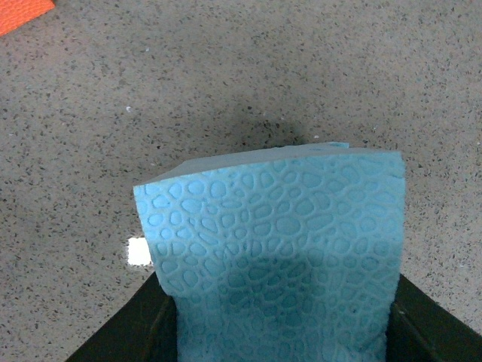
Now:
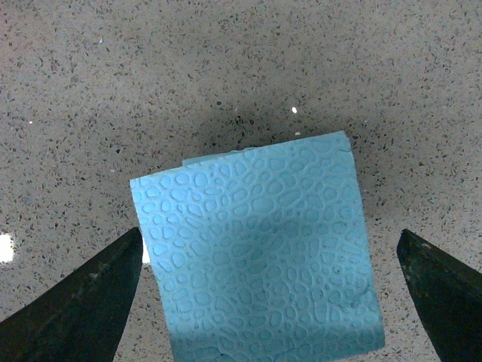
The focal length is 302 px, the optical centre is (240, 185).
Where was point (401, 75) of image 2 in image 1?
[405, 90]
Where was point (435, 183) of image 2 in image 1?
[432, 183]
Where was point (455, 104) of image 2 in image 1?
[449, 116]
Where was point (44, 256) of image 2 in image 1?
[88, 240]
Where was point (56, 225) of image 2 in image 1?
[99, 212]
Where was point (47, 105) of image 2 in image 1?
[96, 104]
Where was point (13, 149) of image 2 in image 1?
[64, 143]
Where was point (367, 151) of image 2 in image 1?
hidden
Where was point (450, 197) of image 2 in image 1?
[444, 195]
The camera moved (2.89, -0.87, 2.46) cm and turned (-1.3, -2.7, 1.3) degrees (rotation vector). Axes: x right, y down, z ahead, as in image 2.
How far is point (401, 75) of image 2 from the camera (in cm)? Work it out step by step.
Same point in image 1: (405, 90)
Lens distortion: small
With the camera's turn undone = (405, 90) rotated by (1.3, 2.7, -1.3) degrees = (423, 76)
Shift in x = 423 − 401 = 22 px
Pixels from centre = 423 − 240 = 183 px
Depth = (focal length × move right − pixels from centre × move ahead) / shift = (302 × 2.89 − 183 × 2.46) / 22 = (872.78 − 450.18) / 22 = 422.6 / 22 = 19.2 cm
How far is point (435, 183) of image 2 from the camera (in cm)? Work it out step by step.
Same point in image 1: (432, 183)
Lens distortion: small
With the camera's turn undone = (432, 183) rotated by (1.3, 2.7, -1.3) degrees = (453, 171)
Shift in x = 453 − 435 = 18 px
Pixels from centre = 453 − 240 = 213 px
Depth = (focal length × move right − pixels from centre × move ahead) / shift = (302 × 2.89 − 213 × 2.46) / 18 = (872.78 − 523.98) / 18 = 348.8 / 18 = 19.4 cm
